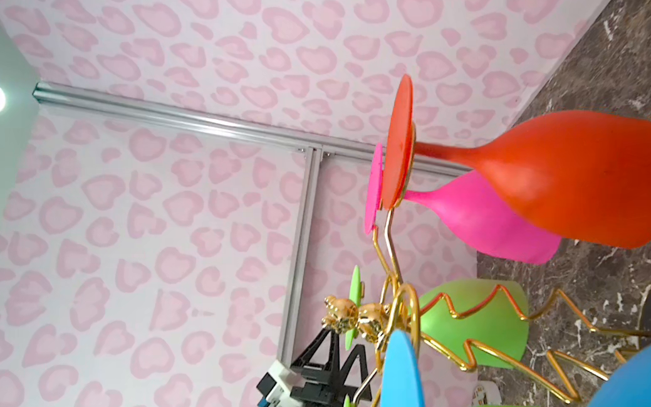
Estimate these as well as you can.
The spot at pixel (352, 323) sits 0.29 m from the camera.
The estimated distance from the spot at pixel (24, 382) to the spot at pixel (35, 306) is 0.12 m.
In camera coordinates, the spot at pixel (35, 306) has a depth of 0.91 m.
